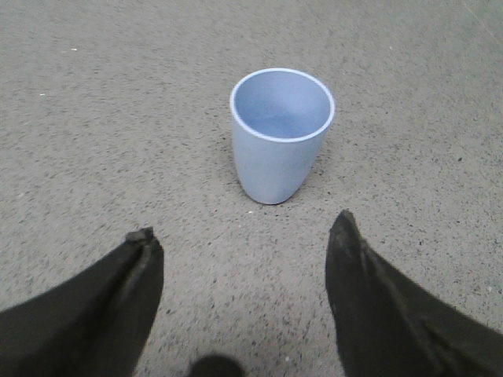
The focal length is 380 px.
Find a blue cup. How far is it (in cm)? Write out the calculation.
Location: (281, 107)
Edge pixels: (282, 68), (282, 201)
Apparent size = 201 − 68 = 133 px
Physical size ≈ 11.6 cm
Distance from the camera = focal length × physical size / apparent size = 380 × 11.6 / 133 = 33.1 cm
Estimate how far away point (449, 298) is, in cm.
31.3
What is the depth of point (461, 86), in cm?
47.5
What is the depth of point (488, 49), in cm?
52.4
